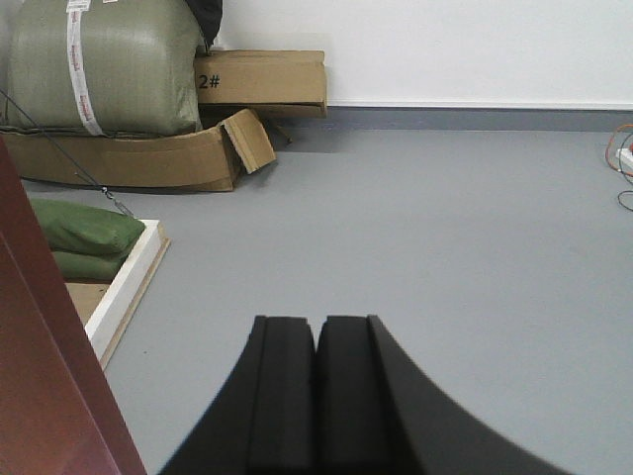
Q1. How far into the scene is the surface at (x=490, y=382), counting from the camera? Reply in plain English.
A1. The distance from the camera to the surface at (x=490, y=382) is 116.3 centimeters.

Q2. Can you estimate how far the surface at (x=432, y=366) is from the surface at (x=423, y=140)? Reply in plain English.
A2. From the surface at (x=423, y=140) to the surface at (x=432, y=366) it is 122.7 centimeters.

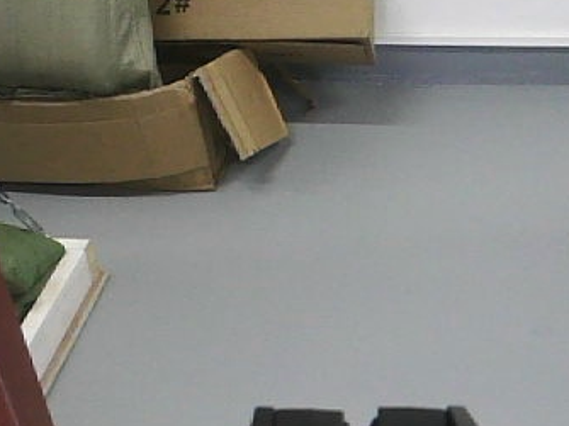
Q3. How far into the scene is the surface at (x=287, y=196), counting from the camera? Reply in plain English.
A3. The distance from the camera to the surface at (x=287, y=196) is 186.5 centimeters.

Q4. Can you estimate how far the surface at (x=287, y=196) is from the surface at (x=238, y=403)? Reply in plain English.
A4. From the surface at (x=238, y=403) to the surface at (x=287, y=196) it is 62.1 centimeters.

